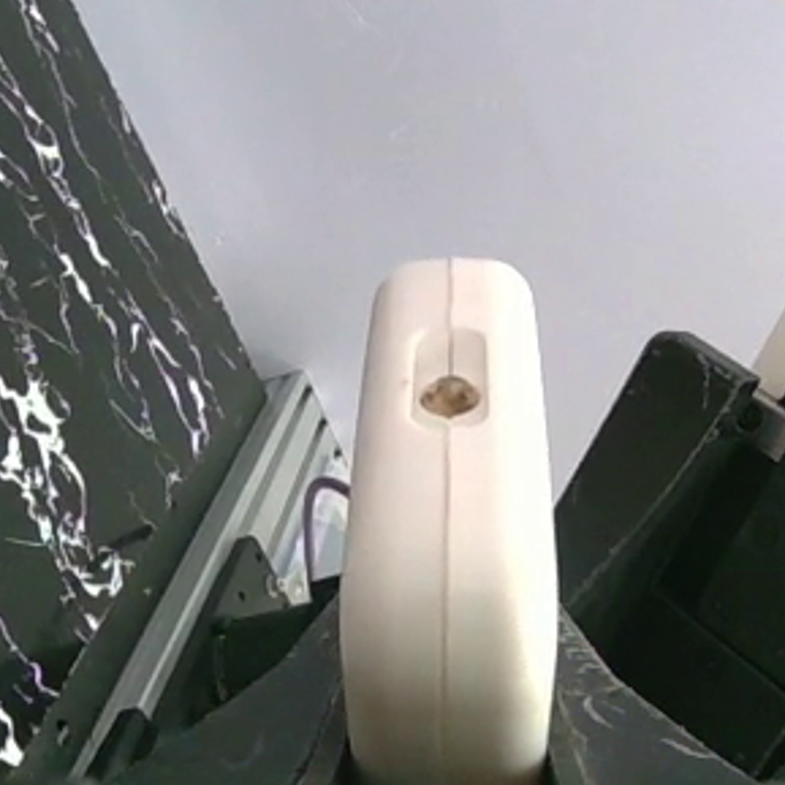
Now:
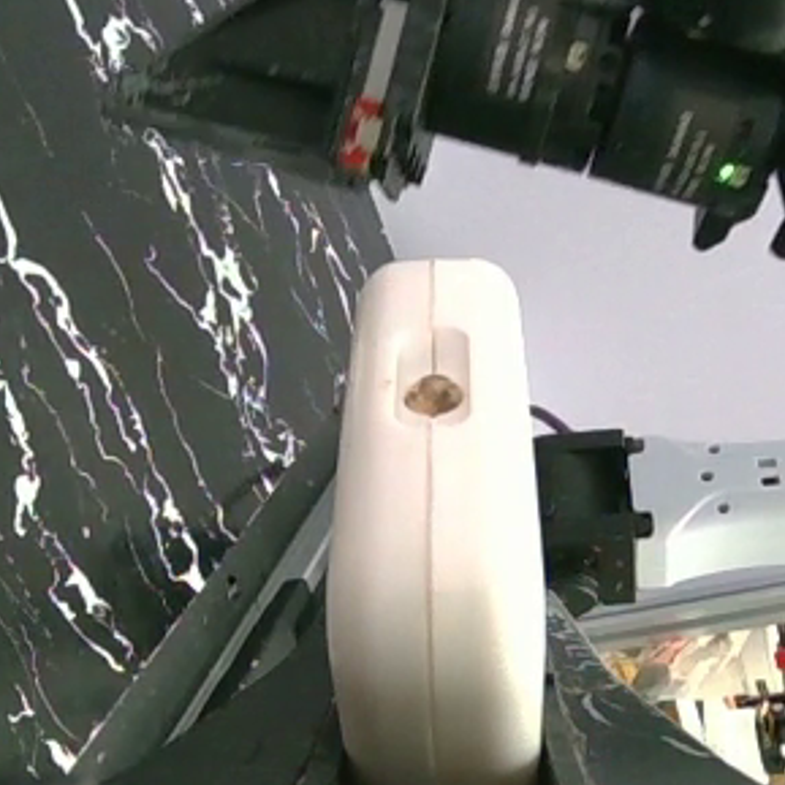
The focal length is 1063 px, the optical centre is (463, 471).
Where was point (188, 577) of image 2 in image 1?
[4, 753]
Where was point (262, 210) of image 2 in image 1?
[71, 324]
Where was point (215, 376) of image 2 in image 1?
[24, 526]
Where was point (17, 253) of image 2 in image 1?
out of view
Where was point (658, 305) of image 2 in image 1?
hidden
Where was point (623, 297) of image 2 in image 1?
hidden
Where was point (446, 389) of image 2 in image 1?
moved
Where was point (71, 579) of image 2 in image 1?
out of view
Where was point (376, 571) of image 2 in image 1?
moved
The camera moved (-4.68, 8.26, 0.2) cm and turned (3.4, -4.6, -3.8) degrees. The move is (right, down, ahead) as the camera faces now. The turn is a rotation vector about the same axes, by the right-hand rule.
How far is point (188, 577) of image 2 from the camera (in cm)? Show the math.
Same point in image 1: (4, 753)
Lens distortion: small
Corrected for the turn = (4, 753) rotated by (-3.4, 4.6, 3.8) degrees = (76, 784)
Disparity in y = 784 - 577 = 207 px
Pixels from centre = 784 - 471 = 313 px
Depth = (focal length · move down - pixels from centre · move ahead) / disparity = (1063 · 8.26 - 313 · 0.2) / 207 = (8780.38 - 62.6) / 207 = 8717.78 / 207 = 42.1 cm
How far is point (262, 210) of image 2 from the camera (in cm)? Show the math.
Same point in image 1: (71, 324)
Lens distortion: small
Corrected for the turn = (71, 324) rotated by (-3.4, 4.6, 3.8) degrees = (176, 369)
Disparity in y = 369 - 210 = 159 px
Pixels from centre = 369 - 471 = -102 px
Depth = (focal length · move down - pixels from centre · move ahead) / disparity = (1063 · 8.26 - (-102) · 0.2) / 159 = (8780.38 - (-20.4)) / 159 = 8800.78 / 159 = 55.4 cm
